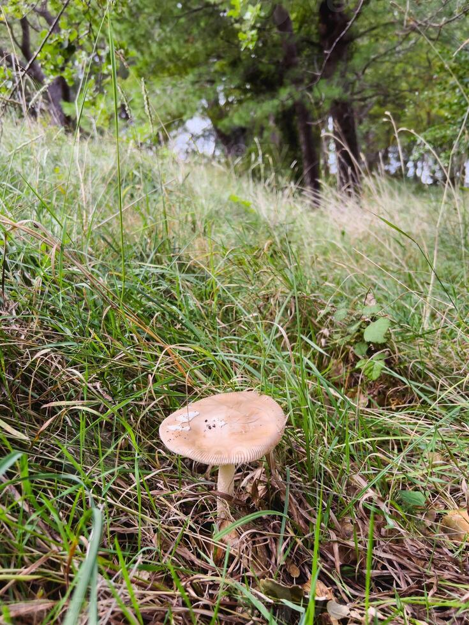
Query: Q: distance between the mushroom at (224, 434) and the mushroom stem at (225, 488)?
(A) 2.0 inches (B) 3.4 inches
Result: A
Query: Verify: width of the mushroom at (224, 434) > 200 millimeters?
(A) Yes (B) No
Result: B
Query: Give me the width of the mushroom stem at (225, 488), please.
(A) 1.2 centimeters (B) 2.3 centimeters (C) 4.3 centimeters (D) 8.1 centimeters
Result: A
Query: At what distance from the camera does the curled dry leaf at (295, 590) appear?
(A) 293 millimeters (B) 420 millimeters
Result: A
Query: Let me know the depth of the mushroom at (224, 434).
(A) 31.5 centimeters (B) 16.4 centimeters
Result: A
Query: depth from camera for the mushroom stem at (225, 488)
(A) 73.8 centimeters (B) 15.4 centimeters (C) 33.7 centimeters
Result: C
